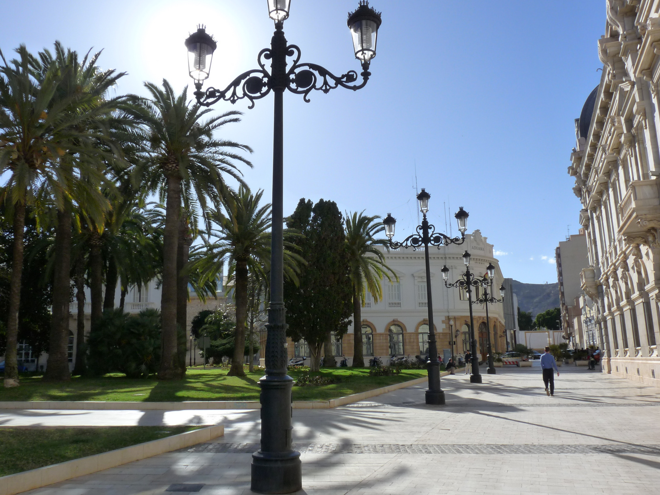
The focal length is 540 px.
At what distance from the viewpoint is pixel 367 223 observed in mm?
38592

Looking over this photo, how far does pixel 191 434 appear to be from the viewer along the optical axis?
933 centimetres

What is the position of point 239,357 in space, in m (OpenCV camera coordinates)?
(-4.61, 5.62, 27.66)

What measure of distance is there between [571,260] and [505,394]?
207 feet

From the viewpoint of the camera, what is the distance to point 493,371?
36.5 metres

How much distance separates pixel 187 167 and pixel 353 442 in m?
16.7

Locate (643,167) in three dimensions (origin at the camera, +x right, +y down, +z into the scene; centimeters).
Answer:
(1120, -284, 1948)

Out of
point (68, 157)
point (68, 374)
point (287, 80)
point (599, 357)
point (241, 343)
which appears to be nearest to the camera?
point (287, 80)

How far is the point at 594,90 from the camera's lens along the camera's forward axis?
35114mm

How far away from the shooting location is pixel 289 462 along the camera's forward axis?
6.04 m

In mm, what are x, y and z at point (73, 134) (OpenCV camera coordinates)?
(-9271, -4093, 19437)

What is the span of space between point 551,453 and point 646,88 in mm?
14228

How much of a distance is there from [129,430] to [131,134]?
1542cm

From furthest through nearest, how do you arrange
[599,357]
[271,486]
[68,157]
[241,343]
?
1. [599,357]
2. [241,343]
3. [68,157]
4. [271,486]

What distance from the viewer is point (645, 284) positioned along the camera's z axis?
2168 centimetres

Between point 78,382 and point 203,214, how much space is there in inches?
345

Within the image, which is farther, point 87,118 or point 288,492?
point 87,118

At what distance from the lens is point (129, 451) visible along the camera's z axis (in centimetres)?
789

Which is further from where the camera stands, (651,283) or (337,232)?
(337,232)

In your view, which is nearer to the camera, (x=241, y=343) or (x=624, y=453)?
(x=624, y=453)

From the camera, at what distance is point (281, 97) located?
24.1 feet

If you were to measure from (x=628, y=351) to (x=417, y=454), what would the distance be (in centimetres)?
2237

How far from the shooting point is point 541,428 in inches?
431
